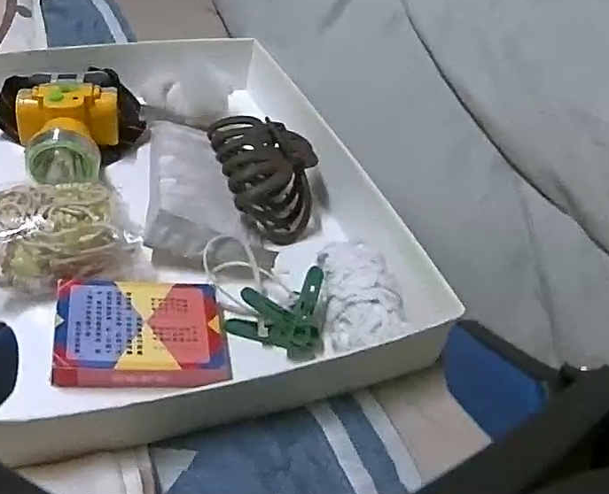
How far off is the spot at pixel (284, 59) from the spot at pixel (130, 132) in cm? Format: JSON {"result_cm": 14.1}
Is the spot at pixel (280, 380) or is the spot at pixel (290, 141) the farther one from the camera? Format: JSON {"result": "spot at pixel (290, 141)"}
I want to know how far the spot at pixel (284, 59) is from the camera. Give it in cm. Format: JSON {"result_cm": 51.8}
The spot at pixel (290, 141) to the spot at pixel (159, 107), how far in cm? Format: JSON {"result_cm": 11.4}
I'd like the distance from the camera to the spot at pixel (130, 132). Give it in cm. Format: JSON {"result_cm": 46.5}
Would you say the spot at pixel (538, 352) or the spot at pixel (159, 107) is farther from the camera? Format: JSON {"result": "spot at pixel (159, 107)"}
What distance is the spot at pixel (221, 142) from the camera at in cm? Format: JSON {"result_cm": 44.1}
